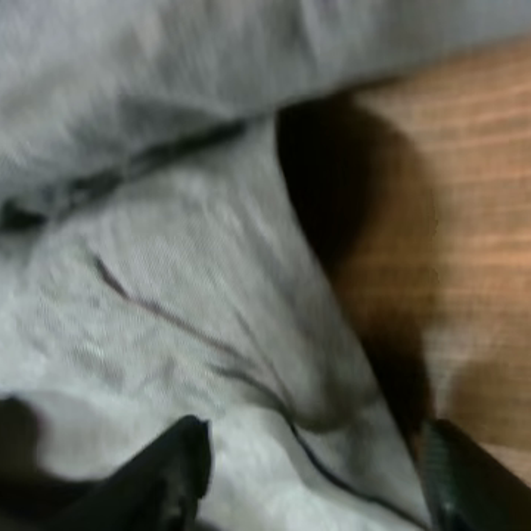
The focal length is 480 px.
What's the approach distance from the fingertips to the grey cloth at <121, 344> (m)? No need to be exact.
0.02 meters
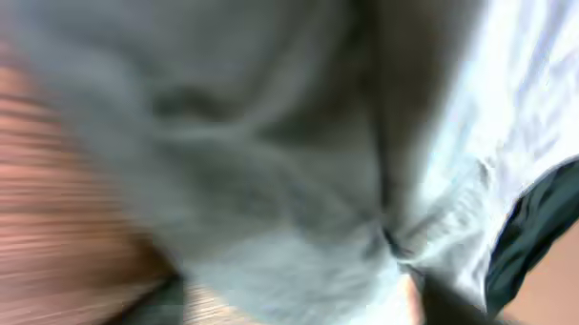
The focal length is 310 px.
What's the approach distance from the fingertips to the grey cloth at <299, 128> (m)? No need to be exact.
0.02 meters
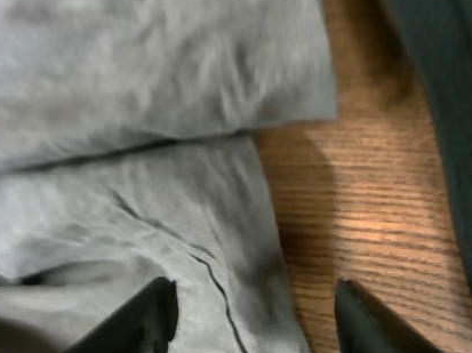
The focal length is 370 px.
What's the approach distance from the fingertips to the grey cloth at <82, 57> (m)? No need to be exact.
0.08 meters
